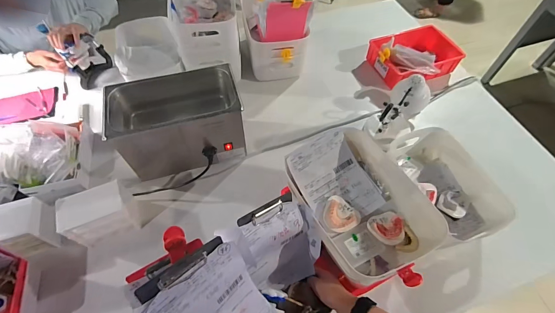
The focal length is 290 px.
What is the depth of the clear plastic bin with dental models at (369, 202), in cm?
62.0
